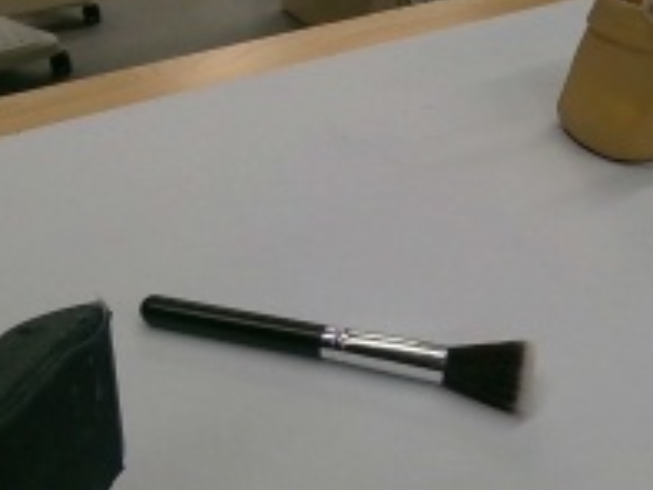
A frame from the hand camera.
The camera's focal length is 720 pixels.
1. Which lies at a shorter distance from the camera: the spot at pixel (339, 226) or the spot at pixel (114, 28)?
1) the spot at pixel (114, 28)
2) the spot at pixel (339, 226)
2
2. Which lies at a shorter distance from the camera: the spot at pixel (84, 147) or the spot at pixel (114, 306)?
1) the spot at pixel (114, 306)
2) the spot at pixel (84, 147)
1
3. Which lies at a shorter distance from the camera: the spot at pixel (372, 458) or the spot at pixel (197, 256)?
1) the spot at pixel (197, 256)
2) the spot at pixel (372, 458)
2
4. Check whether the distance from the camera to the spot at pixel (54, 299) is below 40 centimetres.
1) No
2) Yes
2
